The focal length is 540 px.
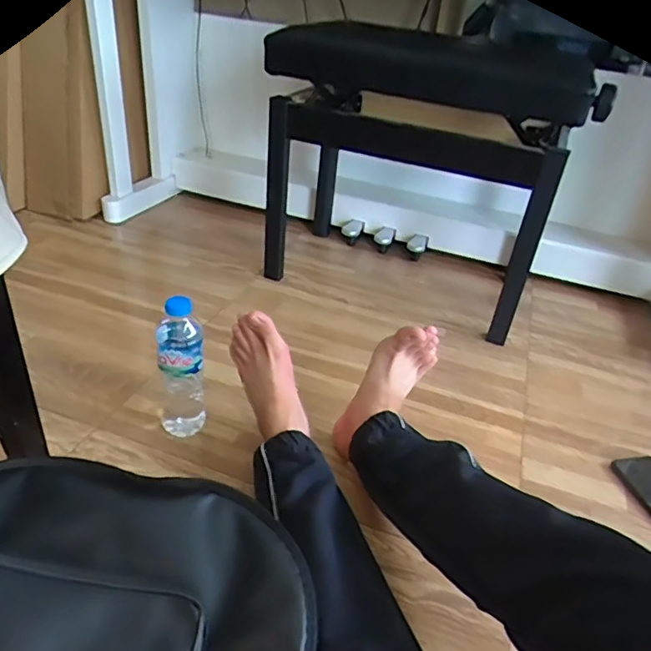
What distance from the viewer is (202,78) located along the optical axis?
150.1 cm

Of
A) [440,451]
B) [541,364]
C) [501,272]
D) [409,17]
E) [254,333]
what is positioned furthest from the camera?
[409,17]

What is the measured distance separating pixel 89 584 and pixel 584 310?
3.593 feet

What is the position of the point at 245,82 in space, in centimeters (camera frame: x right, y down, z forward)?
(-21.5, -65.6, 145.8)

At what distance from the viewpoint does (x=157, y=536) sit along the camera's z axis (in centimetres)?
51.1

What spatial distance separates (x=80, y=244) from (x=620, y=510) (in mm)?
1240

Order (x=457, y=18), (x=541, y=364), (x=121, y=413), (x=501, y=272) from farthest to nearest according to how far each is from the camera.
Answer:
(x=457, y=18) > (x=501, y=272) > (x=541, y=364) > (x=121, y=413)

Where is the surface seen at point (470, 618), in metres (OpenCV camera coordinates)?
(0.161, 0.326, 0.602)

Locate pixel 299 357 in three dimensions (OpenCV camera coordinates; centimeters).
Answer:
(-4.7, 5.7, 96.7)

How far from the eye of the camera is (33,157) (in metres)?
1.31

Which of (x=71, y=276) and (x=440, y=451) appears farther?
(x=71, y=276)

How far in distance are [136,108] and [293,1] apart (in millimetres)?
494

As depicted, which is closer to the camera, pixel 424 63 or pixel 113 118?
pixel 424 63

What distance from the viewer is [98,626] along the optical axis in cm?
43.8

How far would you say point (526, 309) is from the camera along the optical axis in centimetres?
114.5

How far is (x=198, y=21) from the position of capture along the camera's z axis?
1425mm

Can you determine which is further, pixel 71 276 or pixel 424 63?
pixel 71 276

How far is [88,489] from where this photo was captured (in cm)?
53.7

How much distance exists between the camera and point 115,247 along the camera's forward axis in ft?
4.36

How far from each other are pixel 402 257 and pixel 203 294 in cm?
49.6

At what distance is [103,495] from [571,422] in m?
0.71

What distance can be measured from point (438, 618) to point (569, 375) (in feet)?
1.81

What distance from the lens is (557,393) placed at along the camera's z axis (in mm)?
942
